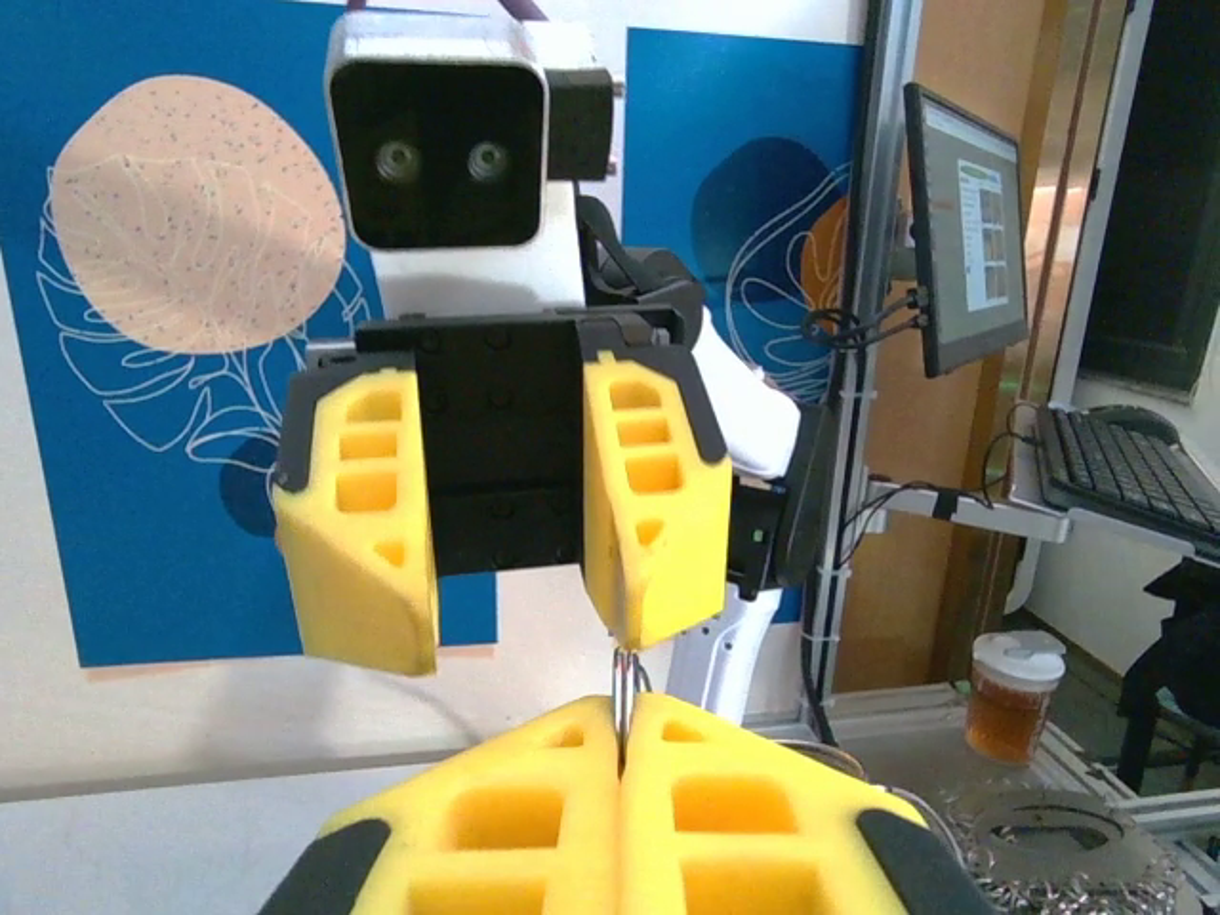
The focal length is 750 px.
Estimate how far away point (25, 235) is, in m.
0.633
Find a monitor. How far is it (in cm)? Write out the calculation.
Position in the image: (967, 233)
Endpoints: (961, 108), (974, 360)
Apparent size = √((974 − 961)² + (360 − 108)²) = 252 px
Real size ≈ 22.3 cm
Depth = focal length × real size / apparent size = 750 × 22.3 / 252 = 66.4 cm
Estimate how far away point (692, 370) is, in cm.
16.7
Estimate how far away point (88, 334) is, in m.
0.666
